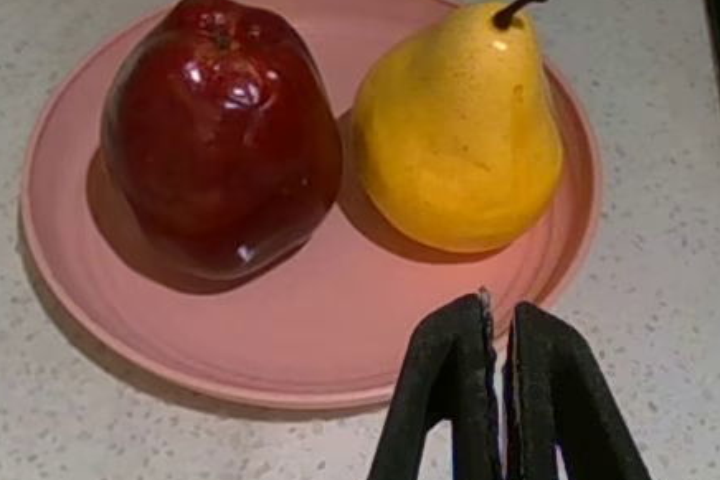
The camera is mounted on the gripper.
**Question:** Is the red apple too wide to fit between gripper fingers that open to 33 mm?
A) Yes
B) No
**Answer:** A)

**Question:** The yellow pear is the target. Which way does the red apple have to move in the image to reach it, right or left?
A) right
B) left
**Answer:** A)

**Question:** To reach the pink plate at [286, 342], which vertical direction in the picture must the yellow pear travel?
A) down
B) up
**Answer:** A)

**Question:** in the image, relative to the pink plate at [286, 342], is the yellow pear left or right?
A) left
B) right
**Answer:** B)

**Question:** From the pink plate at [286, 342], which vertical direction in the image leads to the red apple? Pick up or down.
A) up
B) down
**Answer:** A)

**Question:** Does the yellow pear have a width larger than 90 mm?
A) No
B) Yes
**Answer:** A)

